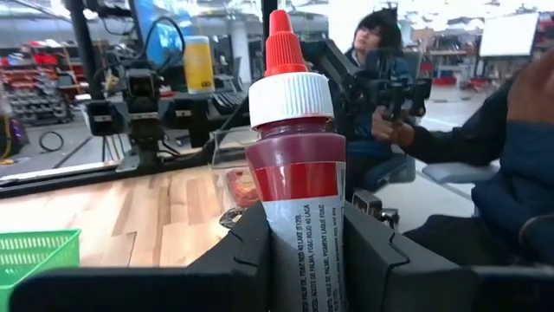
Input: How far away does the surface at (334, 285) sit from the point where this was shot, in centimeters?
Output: 7.6 cm
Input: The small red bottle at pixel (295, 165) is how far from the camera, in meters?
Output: 0.077 m
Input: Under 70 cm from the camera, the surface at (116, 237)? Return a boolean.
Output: true
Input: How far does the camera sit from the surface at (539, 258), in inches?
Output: 19.1 in
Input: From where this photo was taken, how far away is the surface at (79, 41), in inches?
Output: 38.3 in
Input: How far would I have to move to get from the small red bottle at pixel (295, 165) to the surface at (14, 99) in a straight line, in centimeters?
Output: 574.5 cm
